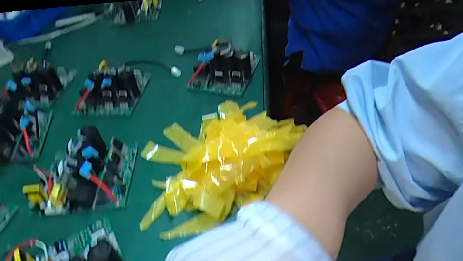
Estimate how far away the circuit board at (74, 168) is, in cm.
45.6
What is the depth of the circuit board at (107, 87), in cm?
60.7
